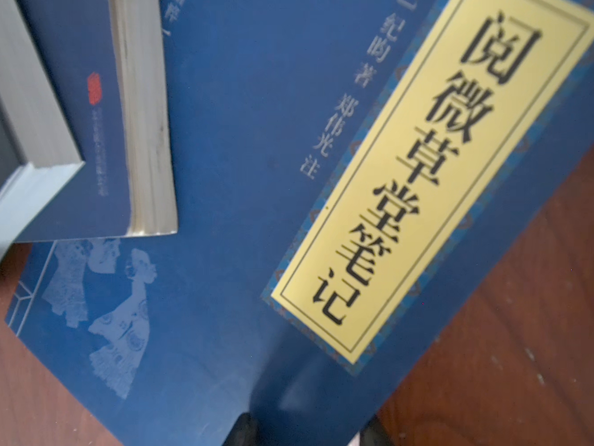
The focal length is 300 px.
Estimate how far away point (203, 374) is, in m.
0.100
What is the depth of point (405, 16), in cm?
7.2
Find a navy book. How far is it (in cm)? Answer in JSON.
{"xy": [382, 127], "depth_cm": 7.6}
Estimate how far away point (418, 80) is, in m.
0.072
